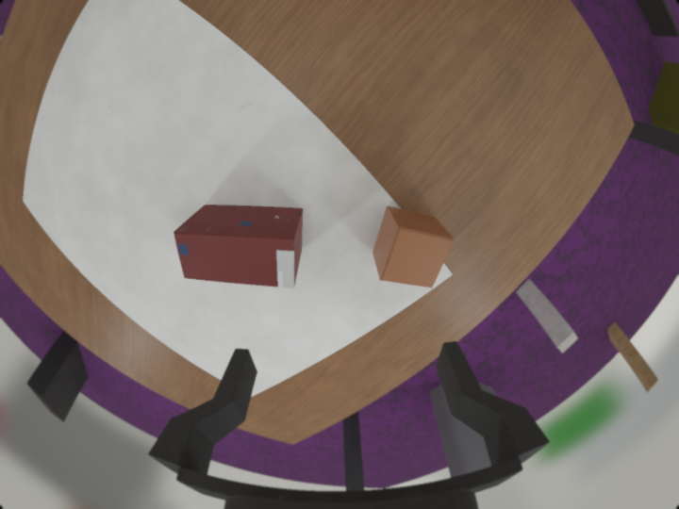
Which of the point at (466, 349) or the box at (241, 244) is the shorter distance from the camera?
The box at (241, 244)
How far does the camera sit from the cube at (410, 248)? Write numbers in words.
One hundred fifty-nine millimetres
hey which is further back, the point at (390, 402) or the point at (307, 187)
The point at (390, 402)
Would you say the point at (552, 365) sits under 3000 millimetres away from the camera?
Yes
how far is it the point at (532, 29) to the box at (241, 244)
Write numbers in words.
Two hundred seventy millimetres
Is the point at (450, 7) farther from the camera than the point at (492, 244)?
No
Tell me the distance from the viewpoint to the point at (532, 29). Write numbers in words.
One hundred nine millimetres
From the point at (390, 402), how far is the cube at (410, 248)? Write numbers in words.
One thousand nine hundred six millimetres
